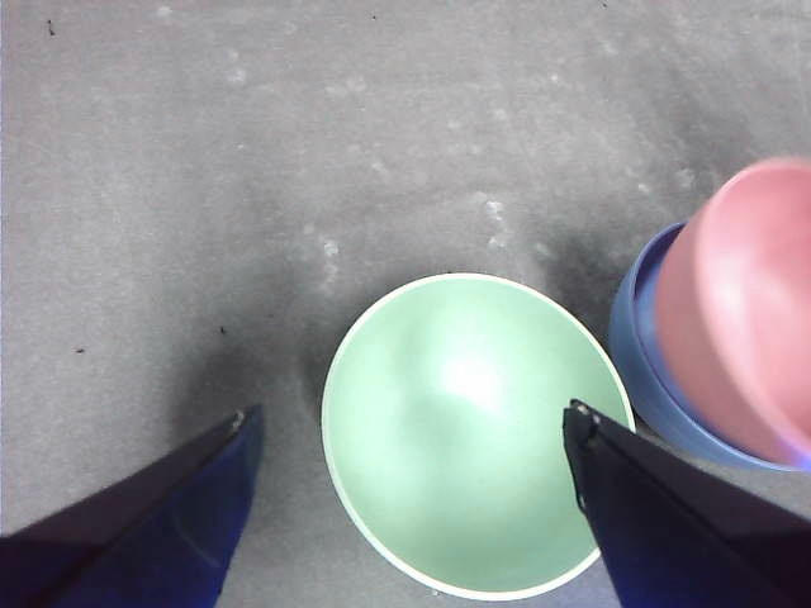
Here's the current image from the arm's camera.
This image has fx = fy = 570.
Input: If an object sitting exactly at the photo's centre swapped places with the blue bowl at 663,405, which way would that object move, left or right?
Output: right
Input: To centre the blue bowl at 663,405 in the photo, should the camera be panned left or right?
Output: right
